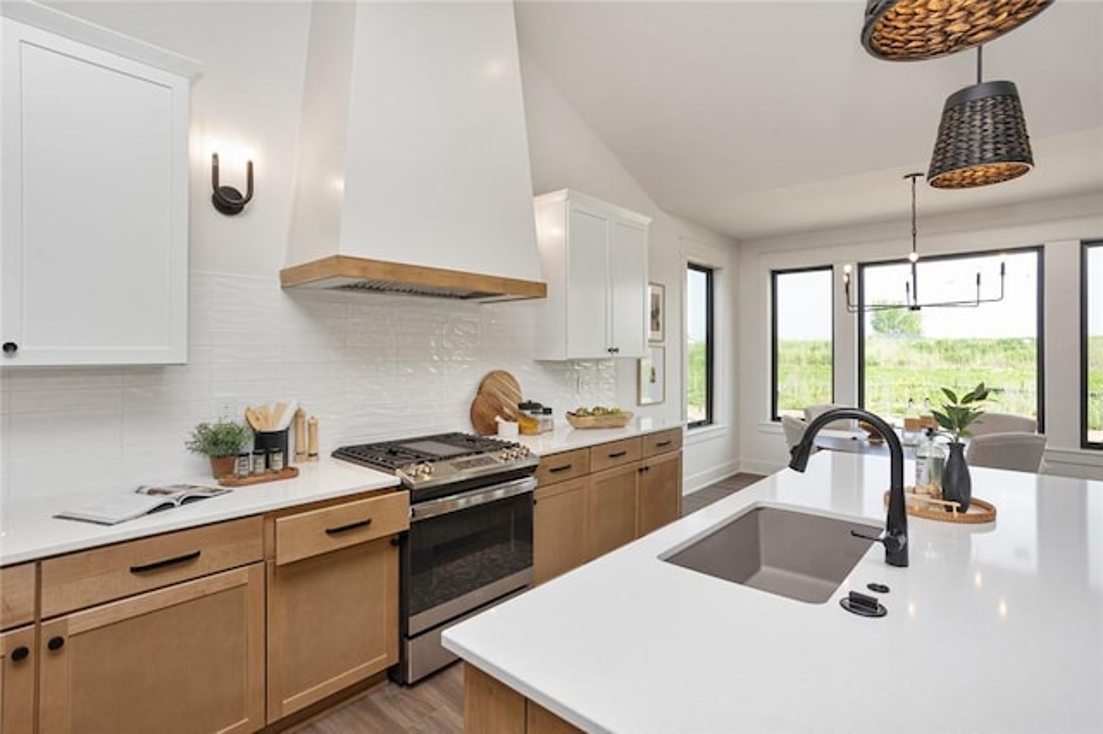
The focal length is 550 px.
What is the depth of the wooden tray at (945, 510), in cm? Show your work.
Edge pixels: (906, 505), (997, 514)
Real size ≈ 27.6 cm
Apparent size = √((997 - 906)² + (514 - 505)²) = 91 px
Distance from the camera = focal length × real size / apparent size = 550 × 27.6 / 91 = 166.8 cm
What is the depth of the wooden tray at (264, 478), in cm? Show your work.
Edge pixels: (218, 482), (299, 472)
Real size ≈ 31.7 cm
Apparent size = √((299 - 218)² + (482 - 472)²) = 82 px
Distance from the camera = focal length × real size / apparent size = 550 × 31.7 / 82 = 212.6 cm
